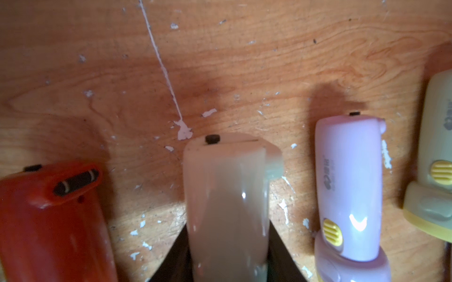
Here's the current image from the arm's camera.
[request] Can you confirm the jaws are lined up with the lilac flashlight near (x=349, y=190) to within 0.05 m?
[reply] No.
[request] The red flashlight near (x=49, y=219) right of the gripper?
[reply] No.
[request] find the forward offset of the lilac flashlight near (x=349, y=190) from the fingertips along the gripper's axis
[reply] Approx. 13 mm.
